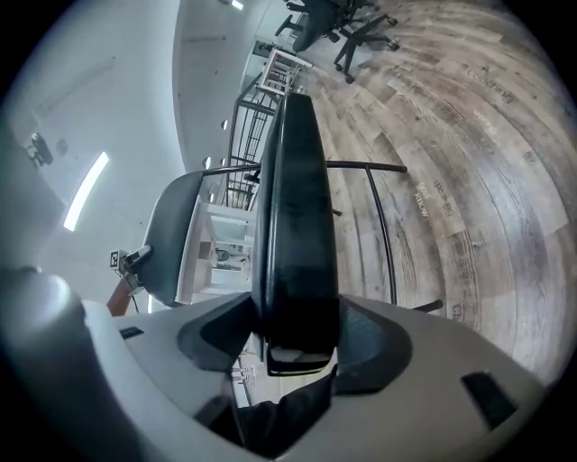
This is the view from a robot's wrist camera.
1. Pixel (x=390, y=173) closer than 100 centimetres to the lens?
Yes
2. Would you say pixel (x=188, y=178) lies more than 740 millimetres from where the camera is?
No
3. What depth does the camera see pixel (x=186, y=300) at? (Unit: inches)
About 21.0 inches
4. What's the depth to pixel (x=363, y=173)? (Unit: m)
About 0.593 metres
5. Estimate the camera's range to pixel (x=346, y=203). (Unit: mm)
About 685 millimetres
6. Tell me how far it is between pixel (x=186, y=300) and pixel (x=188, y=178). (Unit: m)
About 0.575 metres
